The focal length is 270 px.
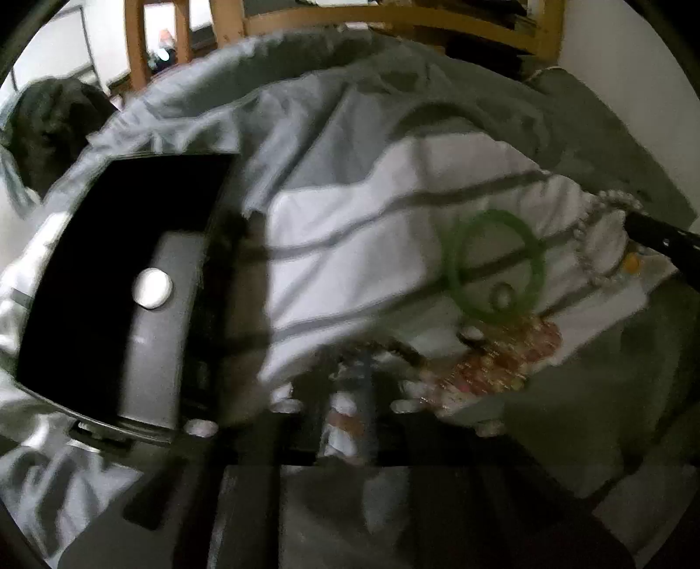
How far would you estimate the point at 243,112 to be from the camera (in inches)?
7.90

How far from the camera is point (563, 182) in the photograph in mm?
147

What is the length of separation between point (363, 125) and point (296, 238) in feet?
0.418

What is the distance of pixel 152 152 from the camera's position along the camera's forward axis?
0.174 meters

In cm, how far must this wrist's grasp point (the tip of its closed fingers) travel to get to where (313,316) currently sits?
3.0

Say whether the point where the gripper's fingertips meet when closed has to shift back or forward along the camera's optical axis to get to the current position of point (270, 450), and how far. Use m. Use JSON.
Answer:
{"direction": "back", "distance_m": 0.070}

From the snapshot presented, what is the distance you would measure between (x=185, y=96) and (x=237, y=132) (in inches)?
8.43

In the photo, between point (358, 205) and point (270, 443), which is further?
point (358, 205)

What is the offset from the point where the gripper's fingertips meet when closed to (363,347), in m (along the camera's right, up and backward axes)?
(0.009, 0.006, -0.006)

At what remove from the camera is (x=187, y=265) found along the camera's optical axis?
0.172 meters

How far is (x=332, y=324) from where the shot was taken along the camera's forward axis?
13.8cm

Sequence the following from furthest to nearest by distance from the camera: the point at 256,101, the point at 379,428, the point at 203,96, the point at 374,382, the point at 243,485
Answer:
the point at 203,96
the point at 256,101
the point at 374,382
the point at 379,428
the point at 243,485

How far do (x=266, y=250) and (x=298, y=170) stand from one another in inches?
3.01

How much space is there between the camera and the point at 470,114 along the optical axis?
0.697 ft

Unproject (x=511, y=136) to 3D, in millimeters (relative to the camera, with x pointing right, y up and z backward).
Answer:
(196, 186, -238)

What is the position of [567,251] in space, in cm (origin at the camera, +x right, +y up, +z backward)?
(15.9, 2.9, -14.5)

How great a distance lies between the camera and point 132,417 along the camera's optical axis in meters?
0.109

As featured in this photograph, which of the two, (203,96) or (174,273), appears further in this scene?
(203,96)

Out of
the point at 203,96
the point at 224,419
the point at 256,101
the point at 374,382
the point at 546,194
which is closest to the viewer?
the point at 374,382

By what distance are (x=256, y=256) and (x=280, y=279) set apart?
24 mm

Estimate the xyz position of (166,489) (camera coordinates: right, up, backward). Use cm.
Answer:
(-4.7, -5.1, -4.3)

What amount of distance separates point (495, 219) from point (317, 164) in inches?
5.43

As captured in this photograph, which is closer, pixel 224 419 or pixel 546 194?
pixel 224 419

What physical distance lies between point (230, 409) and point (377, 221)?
0.435 feet

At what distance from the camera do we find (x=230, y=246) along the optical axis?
15.0 cm

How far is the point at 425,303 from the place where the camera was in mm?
152

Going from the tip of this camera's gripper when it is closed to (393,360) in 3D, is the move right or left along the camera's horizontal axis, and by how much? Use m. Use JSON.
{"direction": "right", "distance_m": 0.025}
